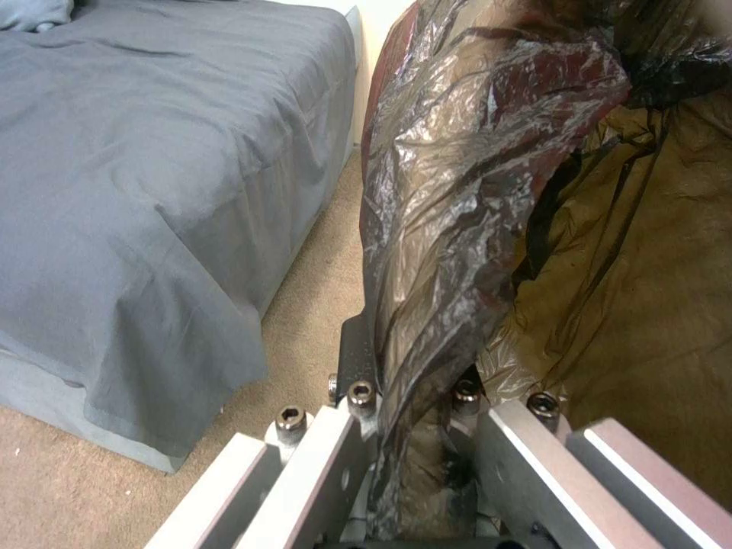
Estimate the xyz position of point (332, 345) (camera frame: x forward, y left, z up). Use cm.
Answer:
(62.1, 5.1, -7.9)

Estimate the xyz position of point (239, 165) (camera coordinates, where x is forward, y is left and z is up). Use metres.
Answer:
(0.436, 0.144, 0.101)

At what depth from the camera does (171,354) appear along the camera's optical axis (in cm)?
34.8

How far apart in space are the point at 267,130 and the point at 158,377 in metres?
0.266

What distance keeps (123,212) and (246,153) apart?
0.152 meters

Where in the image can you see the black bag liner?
(451,191)

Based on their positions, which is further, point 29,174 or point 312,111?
point 312,111

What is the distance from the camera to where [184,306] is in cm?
34.8

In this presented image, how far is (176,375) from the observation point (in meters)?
0.357

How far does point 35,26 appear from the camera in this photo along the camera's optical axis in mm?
697

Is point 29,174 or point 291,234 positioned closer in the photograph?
point 29,174

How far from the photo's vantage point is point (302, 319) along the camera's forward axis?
649 mm

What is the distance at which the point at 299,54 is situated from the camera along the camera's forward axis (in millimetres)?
611

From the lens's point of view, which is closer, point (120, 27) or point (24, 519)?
point (24, 519)

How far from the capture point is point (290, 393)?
22.26 inches

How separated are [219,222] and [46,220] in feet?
0.478

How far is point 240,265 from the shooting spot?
439 mm

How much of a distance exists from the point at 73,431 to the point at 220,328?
12.71 inches
